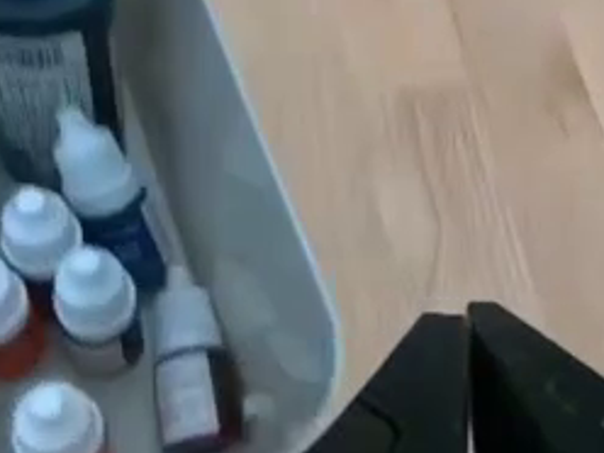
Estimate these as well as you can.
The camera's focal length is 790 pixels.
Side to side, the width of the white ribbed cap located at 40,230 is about 1.6 cm.
